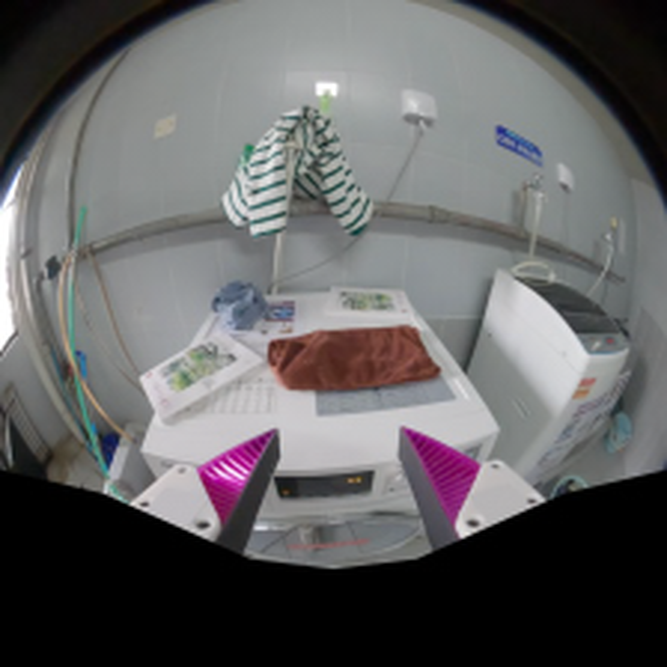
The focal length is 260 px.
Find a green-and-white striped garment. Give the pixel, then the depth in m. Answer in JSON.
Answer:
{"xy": [302, 171], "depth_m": 0.508}

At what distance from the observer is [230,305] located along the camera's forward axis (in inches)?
25.63

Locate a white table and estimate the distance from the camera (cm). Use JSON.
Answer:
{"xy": [358, 436], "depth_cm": 36.0}

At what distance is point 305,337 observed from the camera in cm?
54.8

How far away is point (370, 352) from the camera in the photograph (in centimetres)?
51.3

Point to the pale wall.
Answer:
(180,120)

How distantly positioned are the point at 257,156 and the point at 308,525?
0.759m

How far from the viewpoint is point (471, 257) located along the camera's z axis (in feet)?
2.714

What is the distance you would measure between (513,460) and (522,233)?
78.2 centimetres

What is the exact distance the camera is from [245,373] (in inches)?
18.62

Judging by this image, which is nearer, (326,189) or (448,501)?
(448,501)

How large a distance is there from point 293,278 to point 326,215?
0.737 ft

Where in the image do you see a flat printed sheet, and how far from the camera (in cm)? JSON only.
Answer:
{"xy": [198, 370], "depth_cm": 45.9}

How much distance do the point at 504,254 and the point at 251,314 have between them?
93.4 centimetres

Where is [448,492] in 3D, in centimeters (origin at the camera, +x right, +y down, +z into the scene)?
(4.5, 6.3, 8.1)

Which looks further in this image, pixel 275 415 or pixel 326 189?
pixel 326 189

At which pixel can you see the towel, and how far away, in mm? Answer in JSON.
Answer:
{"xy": [361, 358], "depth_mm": 486}

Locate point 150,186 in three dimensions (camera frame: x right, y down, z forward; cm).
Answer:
(-60.9, -48.6, 58.6)

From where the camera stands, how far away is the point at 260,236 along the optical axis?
0.524 meters

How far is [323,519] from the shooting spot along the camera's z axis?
366mm

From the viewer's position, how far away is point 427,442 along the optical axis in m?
0.126

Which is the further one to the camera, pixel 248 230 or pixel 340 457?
pixel 248 230
